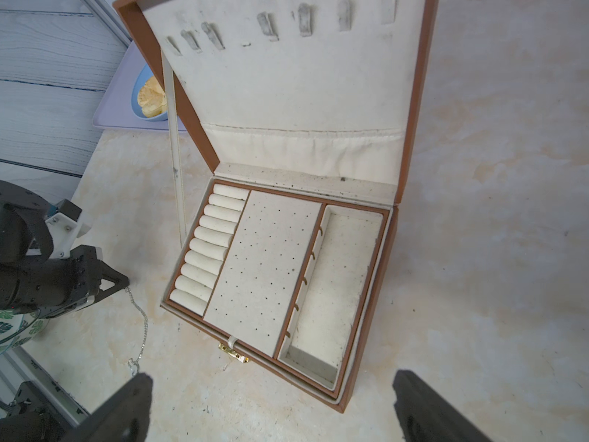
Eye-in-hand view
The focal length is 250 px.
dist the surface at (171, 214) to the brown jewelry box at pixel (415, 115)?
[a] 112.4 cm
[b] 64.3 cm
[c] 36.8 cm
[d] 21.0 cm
c
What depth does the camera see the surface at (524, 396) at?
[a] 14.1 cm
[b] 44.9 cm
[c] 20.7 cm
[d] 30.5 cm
c
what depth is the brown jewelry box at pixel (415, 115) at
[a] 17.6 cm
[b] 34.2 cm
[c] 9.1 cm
a
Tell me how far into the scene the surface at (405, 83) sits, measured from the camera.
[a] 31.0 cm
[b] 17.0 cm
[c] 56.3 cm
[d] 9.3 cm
b
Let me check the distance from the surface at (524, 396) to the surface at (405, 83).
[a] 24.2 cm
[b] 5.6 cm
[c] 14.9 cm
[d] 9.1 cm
a
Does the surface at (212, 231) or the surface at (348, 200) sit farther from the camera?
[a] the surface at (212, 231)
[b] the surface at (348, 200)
a
